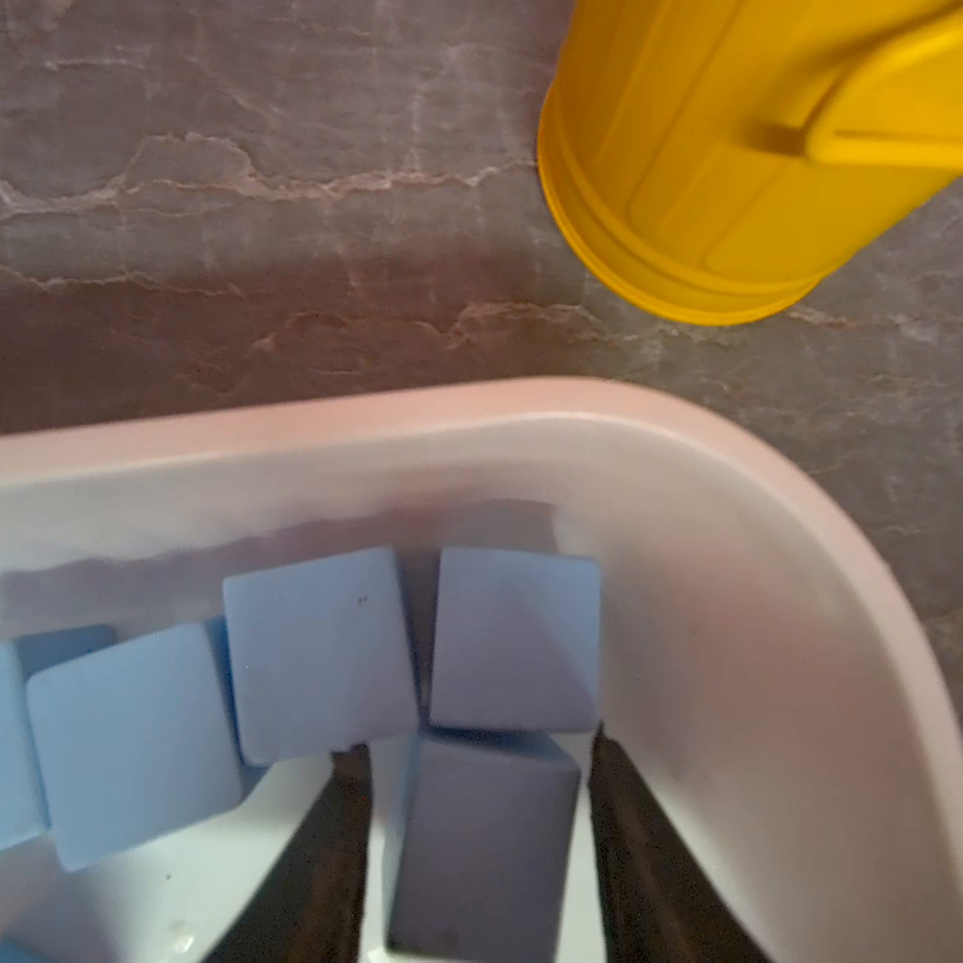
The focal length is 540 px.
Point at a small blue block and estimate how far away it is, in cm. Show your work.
Position in the image: (316, 616)
Endpoints: (233, 669), (408, 642)
Span in pixels = √((408 - 233)² + (669 - 642)²) = 177 px
Physical span ≈ 3.0 cm
Depth = focal length · physical span / span in pixels = 540 · 3.0 / 177 = 9.2 cm
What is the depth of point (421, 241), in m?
0.14
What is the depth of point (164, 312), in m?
0.13
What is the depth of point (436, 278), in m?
0.14
